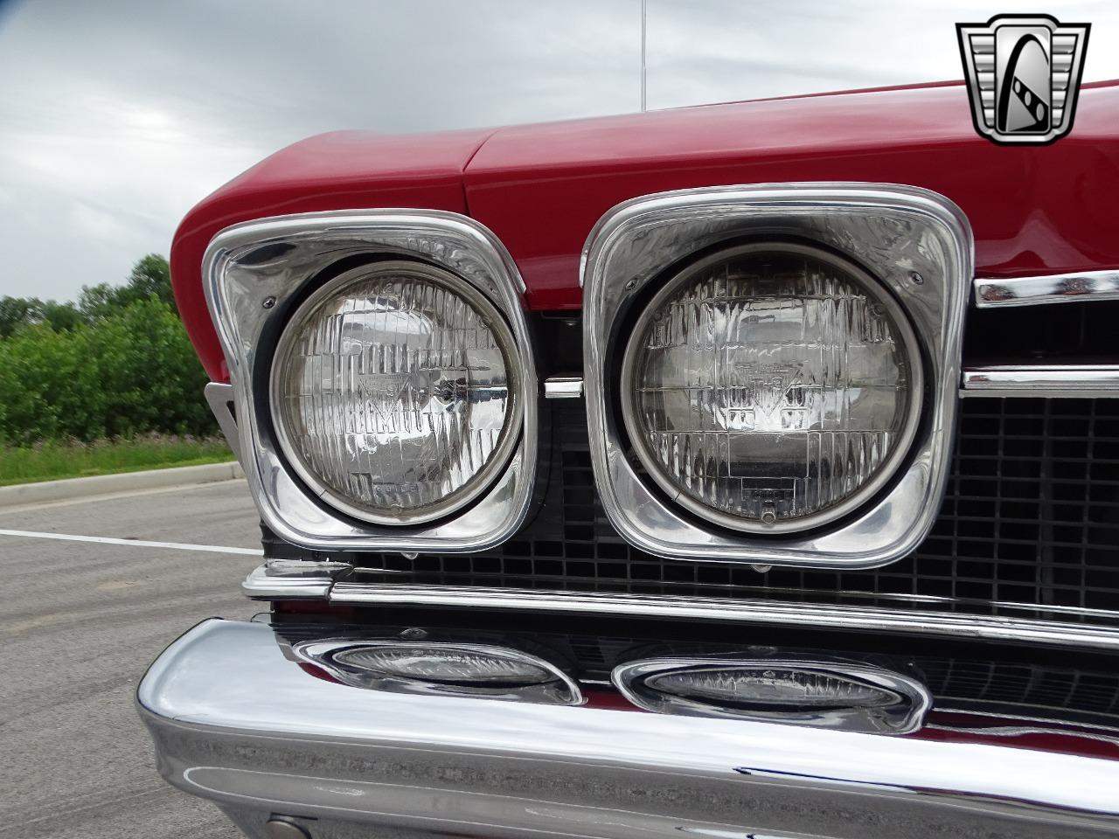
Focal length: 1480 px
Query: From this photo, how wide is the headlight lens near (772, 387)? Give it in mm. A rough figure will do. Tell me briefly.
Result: Somewhere near 144 mm.
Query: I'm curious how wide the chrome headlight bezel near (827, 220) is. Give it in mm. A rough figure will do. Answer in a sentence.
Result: That'd be about 200 mm.
